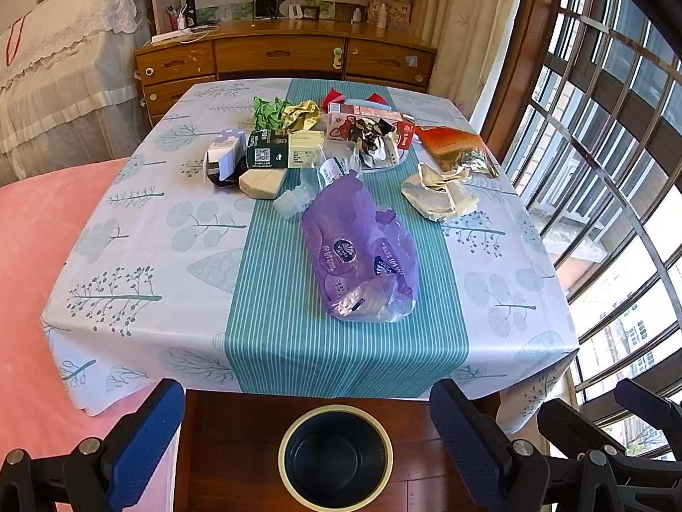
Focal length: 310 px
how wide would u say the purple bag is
Approximately 97 mm.
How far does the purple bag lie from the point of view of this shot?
Approximately 279 mm.
